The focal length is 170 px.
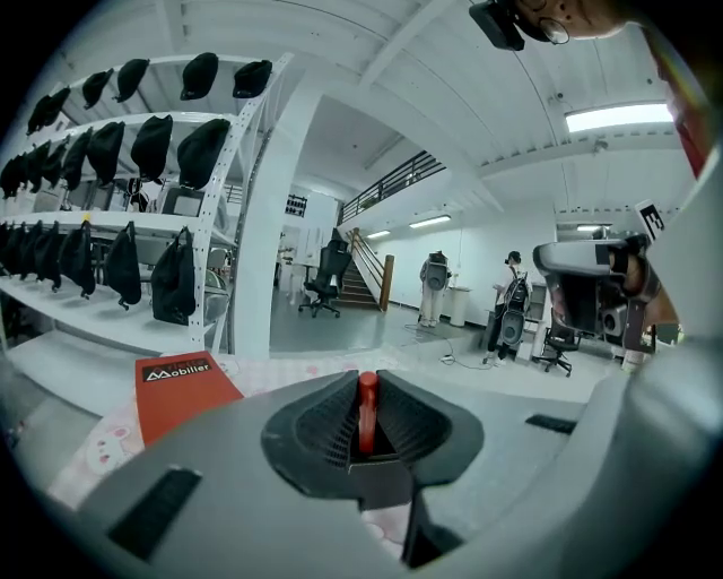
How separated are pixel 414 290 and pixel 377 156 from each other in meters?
4.259

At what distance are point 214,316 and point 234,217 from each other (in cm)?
585.9

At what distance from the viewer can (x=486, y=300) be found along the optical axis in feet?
9.724

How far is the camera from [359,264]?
15.440ft

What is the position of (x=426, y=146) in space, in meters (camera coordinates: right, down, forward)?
(0.746, -1.684, 1.603)

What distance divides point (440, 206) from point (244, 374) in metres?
4.301

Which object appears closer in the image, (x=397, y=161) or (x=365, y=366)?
(x=365, y=366)

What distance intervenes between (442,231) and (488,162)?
2.095 metres

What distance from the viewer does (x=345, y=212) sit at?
5798 millimetres

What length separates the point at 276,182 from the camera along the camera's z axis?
906 mm

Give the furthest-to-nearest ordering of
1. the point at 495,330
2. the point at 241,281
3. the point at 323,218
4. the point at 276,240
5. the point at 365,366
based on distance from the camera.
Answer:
the point at 323,218 → the point at 495,330 → the point at 276,240 → the point at 241,281 → the point at 365,366

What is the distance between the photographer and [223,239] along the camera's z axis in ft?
2.014

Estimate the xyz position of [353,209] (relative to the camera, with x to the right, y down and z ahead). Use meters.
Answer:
(-0.338, -2.660, 5.413)

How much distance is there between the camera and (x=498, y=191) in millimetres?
2315

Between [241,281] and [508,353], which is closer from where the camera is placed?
[241,281]

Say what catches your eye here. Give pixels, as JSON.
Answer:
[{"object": "red marker", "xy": [367, 420]}]

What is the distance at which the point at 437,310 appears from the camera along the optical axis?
2.959 m

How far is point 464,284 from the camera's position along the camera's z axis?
132.74 inches
